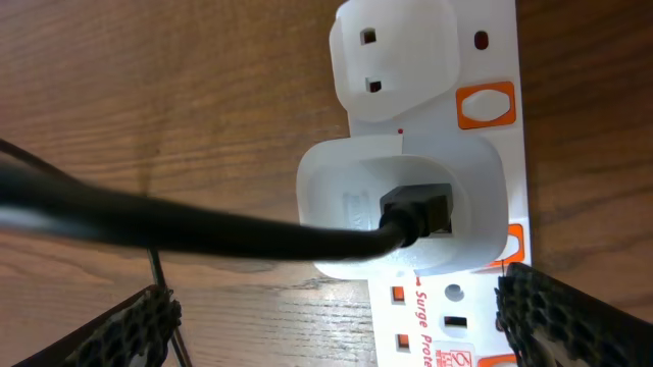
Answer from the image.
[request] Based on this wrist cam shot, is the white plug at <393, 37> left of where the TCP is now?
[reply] No.
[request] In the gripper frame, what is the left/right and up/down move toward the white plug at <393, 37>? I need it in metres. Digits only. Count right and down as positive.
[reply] [0.026, -0.069]
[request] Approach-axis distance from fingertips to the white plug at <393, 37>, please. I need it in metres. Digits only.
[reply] 0.065
